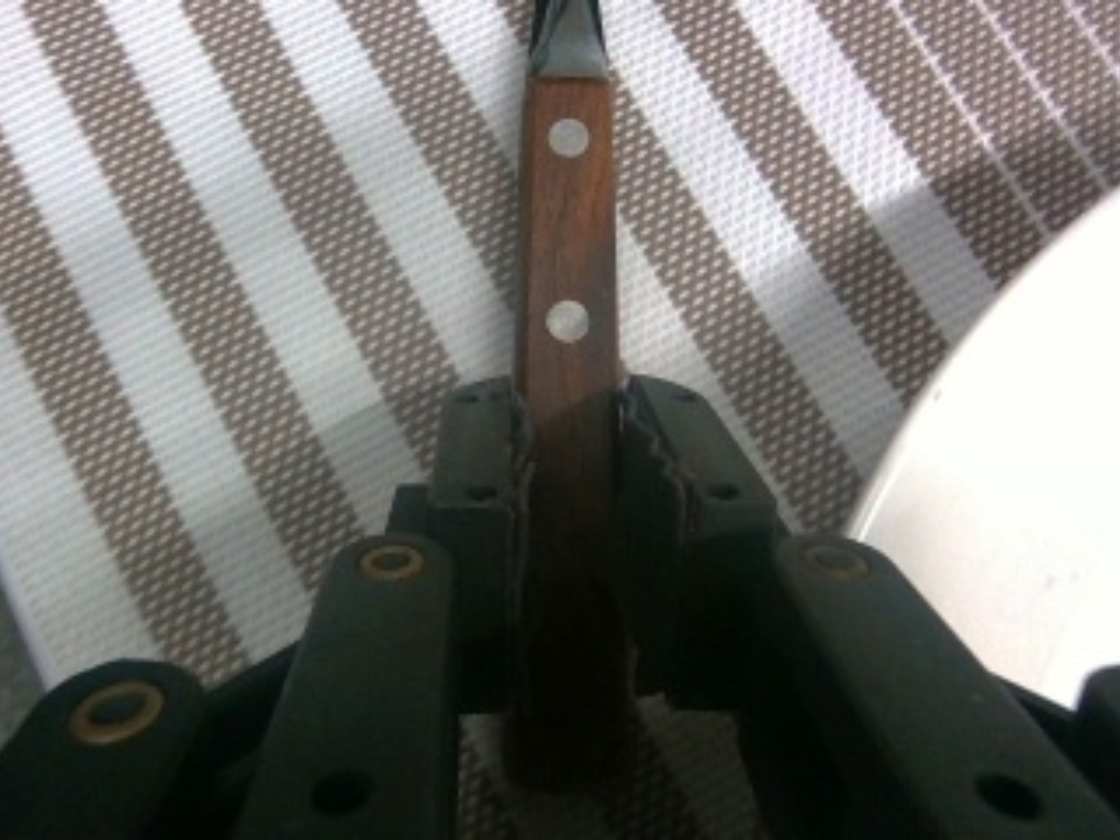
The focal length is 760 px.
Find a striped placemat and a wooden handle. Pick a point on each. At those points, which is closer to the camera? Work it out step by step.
Striped placemat: at (180, 190), depth ≈ 11.8 cm
Wooden handle: at (572, 722), depth ≈ 8.9 cm
Compare the depths: 8.9 < 11.8
Closer: wooden handle
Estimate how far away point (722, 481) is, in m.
0.074
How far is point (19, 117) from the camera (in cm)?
11.9
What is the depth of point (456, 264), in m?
0.116
